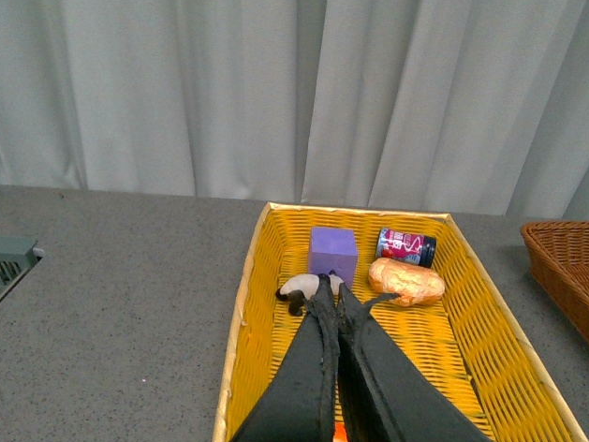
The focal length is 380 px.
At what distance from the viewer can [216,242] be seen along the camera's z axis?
1.933 ft

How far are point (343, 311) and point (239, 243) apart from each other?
0.515 metres

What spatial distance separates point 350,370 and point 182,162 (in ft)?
2.106

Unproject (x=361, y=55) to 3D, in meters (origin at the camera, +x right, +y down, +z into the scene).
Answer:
(0.101, -0.246, 0.560)

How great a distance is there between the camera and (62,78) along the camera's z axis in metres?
0.603

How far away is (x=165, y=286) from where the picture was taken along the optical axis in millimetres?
498

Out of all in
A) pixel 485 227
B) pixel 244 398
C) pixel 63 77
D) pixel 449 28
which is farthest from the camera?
pixel 485 227

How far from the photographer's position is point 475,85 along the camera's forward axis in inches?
22.90

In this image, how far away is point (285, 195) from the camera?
700mm

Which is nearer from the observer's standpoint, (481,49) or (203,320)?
(203,320)

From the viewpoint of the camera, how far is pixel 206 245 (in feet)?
1.904

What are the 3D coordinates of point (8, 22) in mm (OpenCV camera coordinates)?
(-425, -296, 556)

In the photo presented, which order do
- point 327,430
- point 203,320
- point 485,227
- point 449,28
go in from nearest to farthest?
point 327,430
point 203,320
point 449,28
point 485,227

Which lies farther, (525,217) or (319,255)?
(525,217)

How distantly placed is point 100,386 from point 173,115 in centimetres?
42.4

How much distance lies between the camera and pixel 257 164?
667 mm

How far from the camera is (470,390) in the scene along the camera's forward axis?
1.269 ft

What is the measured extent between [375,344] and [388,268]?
41.1 centimetres

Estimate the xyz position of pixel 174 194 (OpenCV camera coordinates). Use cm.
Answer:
(-22.7, -5.0, 70.7)

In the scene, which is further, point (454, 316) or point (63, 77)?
point (63, 77)

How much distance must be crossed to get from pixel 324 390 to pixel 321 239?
1.395ft

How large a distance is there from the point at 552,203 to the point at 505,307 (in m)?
0.419

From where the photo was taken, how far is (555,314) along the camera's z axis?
49.7cm
